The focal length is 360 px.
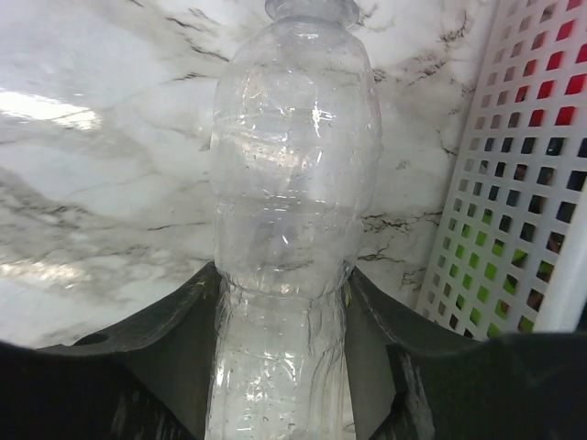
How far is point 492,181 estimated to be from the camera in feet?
0.527

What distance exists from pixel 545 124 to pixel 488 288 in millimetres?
67

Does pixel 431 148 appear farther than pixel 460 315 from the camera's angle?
Yes

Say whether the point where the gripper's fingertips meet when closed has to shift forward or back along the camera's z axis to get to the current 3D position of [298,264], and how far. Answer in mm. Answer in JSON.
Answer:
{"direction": "back", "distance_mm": 23}

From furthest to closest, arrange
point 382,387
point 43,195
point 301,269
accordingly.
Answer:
point 43,195, point 301,269, point 382,387

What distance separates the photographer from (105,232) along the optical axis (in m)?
0.159

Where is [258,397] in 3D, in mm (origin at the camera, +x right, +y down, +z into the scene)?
(-13, 61, 124)

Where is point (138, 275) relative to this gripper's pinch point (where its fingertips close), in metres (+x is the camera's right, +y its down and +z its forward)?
(-0.068, 0.006, 0.020)

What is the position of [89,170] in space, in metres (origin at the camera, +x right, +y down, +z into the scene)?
(-0.087, -0.022, 0.151)

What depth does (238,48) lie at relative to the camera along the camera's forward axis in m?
0.155

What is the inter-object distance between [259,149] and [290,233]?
32mm

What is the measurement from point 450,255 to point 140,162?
0.516ft

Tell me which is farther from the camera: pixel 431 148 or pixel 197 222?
pixel 431 148

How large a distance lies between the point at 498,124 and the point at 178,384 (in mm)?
165

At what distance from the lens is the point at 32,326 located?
16.1 centimetres

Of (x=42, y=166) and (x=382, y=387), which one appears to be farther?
(x=42, y=166)

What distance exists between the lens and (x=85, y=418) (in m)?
0.053

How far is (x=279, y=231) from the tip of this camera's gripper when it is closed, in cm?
2.8

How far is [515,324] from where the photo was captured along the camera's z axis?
0.424 feet

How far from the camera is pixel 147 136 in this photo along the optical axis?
154mm

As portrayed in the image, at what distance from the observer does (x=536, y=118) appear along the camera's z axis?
137mm

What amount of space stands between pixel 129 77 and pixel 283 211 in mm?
87

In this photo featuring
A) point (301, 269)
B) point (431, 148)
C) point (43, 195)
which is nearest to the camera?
point (301, 269)

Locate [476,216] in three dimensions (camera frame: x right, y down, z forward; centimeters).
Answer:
(8.5, -0.2, 16.9)

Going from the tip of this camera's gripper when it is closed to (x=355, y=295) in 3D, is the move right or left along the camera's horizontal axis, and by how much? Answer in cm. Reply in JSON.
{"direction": "right", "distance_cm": 2.3}

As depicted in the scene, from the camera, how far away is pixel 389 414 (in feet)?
0.217
